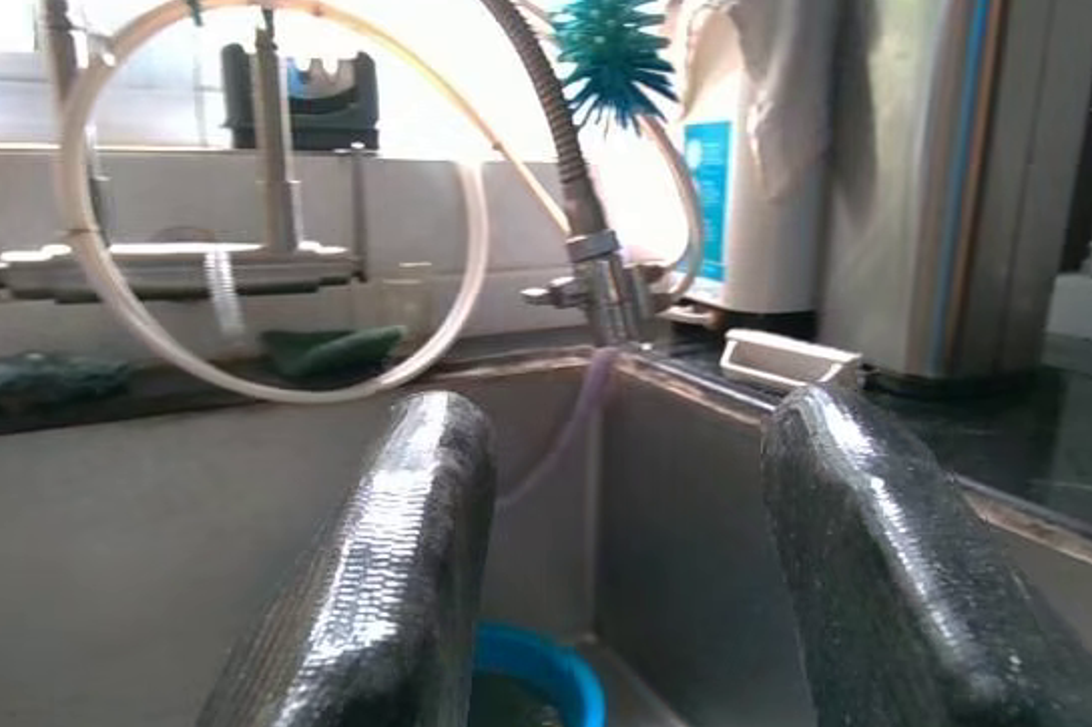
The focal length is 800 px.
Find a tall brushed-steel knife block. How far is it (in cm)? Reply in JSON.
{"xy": [972, 39], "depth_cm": 40.0}
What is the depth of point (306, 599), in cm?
6.1
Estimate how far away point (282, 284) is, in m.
0.454
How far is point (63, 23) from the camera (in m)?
0.379
